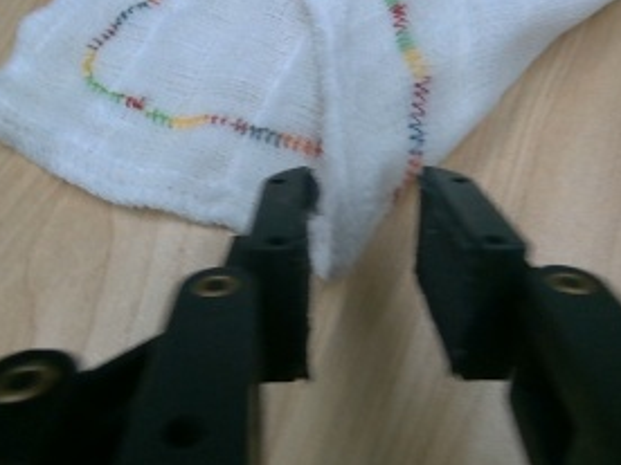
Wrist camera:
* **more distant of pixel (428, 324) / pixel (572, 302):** pixel (428, 324)
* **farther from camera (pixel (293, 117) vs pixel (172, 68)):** pixel (172, 68)
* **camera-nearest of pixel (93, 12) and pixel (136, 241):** pixel (136, 241)
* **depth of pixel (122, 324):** 132 millimetres
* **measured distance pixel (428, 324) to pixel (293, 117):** 66 millimetres
